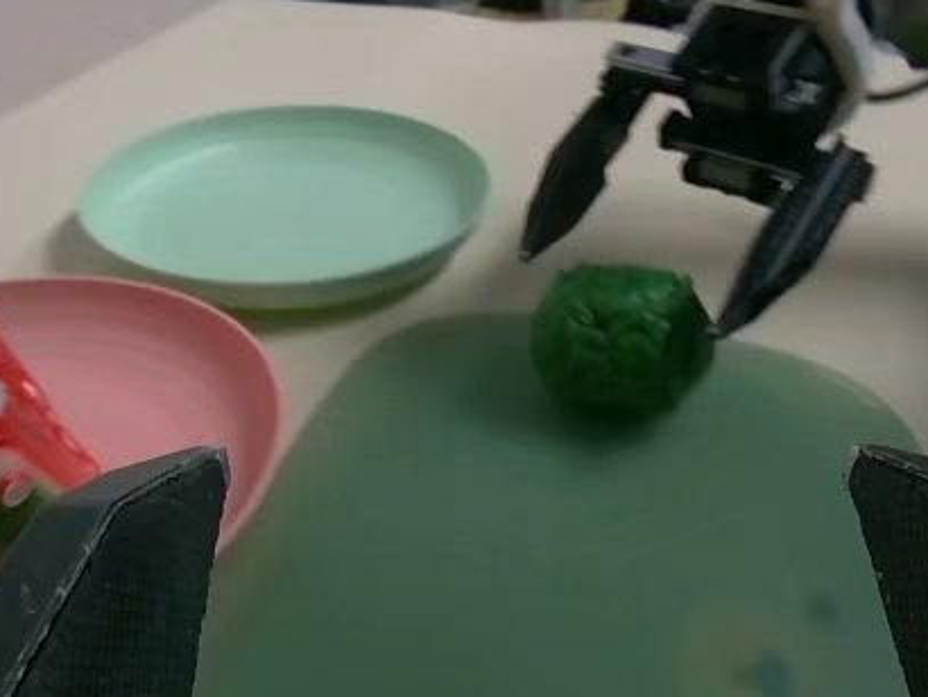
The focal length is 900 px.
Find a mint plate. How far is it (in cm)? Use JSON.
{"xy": [288, 198], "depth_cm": 44.9}
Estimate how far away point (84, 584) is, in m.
0.07
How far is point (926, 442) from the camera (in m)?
0.30
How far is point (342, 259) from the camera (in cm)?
39.4
